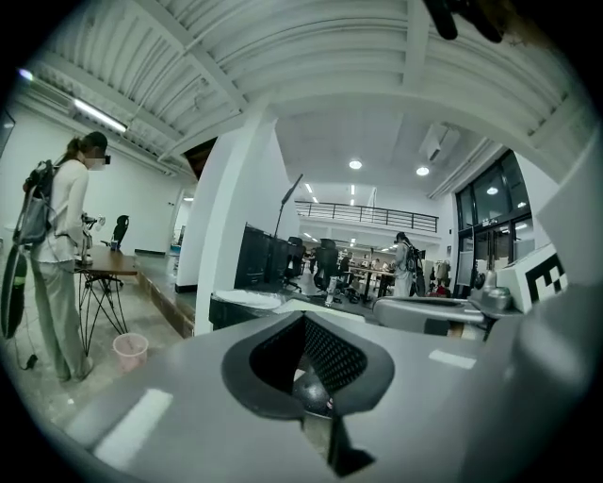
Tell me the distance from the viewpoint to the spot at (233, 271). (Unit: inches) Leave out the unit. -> 45.2
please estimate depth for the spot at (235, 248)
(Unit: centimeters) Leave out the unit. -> 114.4
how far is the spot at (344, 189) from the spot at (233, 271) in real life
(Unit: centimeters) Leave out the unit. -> 758.7
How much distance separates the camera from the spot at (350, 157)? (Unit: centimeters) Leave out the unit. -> 563.0
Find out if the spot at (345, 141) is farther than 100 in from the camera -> yes
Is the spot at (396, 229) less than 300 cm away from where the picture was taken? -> no
